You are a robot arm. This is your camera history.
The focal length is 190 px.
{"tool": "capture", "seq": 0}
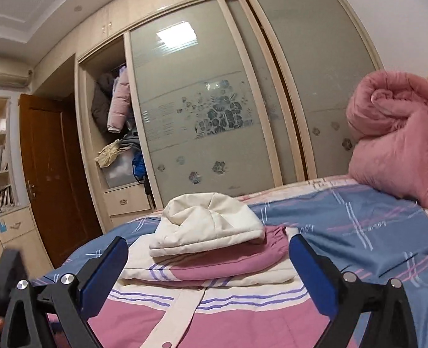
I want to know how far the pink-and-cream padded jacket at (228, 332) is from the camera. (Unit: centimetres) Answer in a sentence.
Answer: In this image, the depth of the pink-and-cream padded jacket at (228, 332) is roughly 20.1cm.
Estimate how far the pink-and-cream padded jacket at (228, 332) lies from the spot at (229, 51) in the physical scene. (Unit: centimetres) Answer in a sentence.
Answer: Measured in 3D, the distance from the spot at (229, 51) to the pink-and-cream padded jacket at (228, 332) is 130.1cm.
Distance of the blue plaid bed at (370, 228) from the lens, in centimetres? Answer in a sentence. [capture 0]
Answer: The distance from the camera to the blue plaid bed at (370, 228) is 37.1cm.
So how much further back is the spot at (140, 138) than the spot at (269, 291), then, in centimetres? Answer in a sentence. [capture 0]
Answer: The range offset of the spot at (140, 138) beyond the spot at (269, 291) is 92.1cm.
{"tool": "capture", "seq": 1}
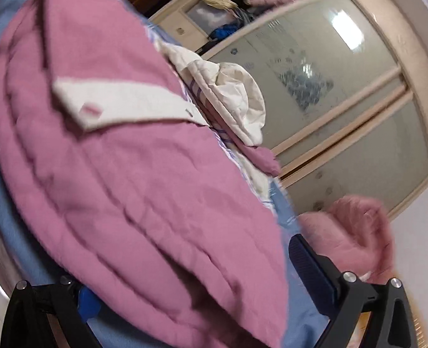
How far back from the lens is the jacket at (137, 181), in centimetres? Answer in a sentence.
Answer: Measured from the camera, the jacket at (137, 181) is 10.9cm away.
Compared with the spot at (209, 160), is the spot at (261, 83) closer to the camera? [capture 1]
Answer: no
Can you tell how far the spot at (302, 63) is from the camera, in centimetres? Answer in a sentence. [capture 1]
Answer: The spot at (302, 63) is at a depth of 100.0cm.
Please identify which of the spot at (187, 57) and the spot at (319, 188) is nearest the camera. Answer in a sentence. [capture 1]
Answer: Between the spot at (319, 188) and the spot at (187, 57), the nearer to the camera turns out to be the spot at (187, 57).
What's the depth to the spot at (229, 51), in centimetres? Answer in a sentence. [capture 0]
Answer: The camera sees the spot at (229, 51) at a depth of 103.8cm.
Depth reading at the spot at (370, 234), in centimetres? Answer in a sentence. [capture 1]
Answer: The spot at (370, 234) lies at roughly 67.7cm from the camera.
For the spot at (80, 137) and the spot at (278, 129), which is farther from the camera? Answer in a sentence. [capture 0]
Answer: Comparing how far the spot at (80, 137) and the spot at (278, 129) are from the camera, the farther is the spot at (80, 137).
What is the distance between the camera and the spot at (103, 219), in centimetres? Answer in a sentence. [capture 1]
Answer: The picture puts the spot at (103, 219) at a depth of 8.3cm.
